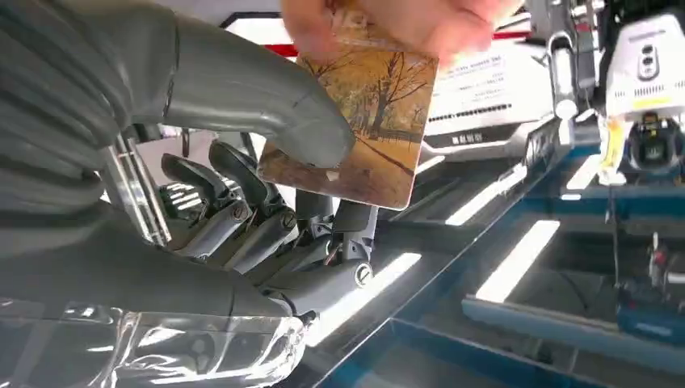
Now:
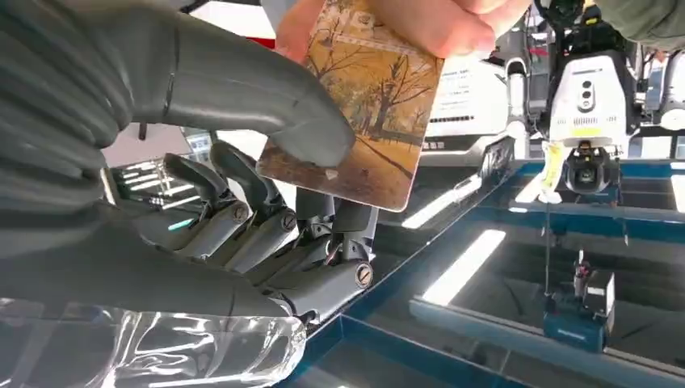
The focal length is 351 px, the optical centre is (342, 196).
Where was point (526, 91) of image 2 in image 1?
[574, 67]
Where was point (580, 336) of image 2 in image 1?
[664, 330]
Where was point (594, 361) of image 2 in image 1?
[681, 357]
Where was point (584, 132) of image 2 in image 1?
[648, 102]
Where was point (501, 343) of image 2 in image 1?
[567, 340]
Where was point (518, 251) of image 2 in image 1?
[576, 241]
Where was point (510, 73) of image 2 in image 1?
[555, 49]
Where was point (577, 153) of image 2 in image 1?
[641, 128]
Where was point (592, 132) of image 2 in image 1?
[658, 101]
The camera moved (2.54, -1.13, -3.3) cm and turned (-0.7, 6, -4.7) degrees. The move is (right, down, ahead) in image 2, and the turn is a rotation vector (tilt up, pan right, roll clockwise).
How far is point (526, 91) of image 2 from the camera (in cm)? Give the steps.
In image 1: (574, 67)
Lens distortion: small
Corrected for the turn = (574, 67) rotated by (0.7, -6, 4.7) degrees = (534, 87)
Parallax in x = 534 − 526 = 8 px, too small to triangulate
Estimated depth ≈ 162.8 cm
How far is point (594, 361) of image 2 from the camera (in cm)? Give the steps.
In image 1: (681, 357)
Lens distortion: small
Corrected for the turn = (681, 357) rotated by (0.7, -6, 4.7) degrees = (602, 362)
Parallax in x = 602 − 594 = 8 px, too small to triangulate
Estimated depth ≈ 175.1 cm
